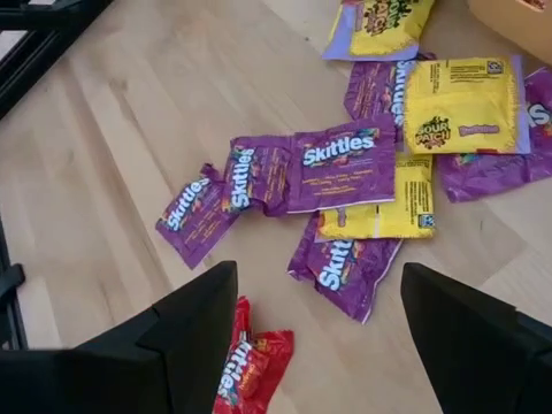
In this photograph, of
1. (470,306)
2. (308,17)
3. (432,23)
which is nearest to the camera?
(470,306)

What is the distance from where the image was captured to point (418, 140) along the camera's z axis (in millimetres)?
256

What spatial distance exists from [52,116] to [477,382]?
0.567 metres

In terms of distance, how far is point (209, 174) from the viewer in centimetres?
34.3

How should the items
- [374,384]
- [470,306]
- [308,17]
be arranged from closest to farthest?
[470,306] < [374,384] < [308,17]

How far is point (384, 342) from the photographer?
247mm

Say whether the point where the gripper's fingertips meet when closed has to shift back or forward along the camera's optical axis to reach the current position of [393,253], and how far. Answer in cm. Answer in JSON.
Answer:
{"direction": "forward", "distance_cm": 14.6}

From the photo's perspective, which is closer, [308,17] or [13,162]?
[308,17]

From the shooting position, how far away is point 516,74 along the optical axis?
24.7cm

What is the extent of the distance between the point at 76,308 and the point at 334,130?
0.308 metres

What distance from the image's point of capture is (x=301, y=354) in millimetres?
269

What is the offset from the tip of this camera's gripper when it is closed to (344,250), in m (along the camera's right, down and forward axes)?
(0.035, 0.011, 0.154)

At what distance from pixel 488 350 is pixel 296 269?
7.95 inches

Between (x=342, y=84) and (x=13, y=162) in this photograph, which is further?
(x=13, y=162)

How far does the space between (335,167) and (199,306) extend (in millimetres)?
226

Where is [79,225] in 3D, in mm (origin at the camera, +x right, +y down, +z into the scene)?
(-215, 21, 414)

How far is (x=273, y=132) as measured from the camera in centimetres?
33.6

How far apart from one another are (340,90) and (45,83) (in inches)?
17.49

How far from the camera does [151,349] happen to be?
58mm

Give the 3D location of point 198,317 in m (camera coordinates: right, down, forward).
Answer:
(-0.015, 0.021, 0.071)

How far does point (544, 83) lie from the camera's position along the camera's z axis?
0.792ft

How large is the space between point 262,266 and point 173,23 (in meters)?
0.322

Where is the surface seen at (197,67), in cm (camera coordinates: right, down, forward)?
(-8.5, -15.1, 40.6)

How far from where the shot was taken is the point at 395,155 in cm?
26.4

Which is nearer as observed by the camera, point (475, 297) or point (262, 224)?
point (475, 297)

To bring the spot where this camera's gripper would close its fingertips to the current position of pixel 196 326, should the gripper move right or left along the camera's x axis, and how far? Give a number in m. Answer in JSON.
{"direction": "left", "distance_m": 0.028}

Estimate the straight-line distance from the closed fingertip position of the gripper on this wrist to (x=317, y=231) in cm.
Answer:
17.0
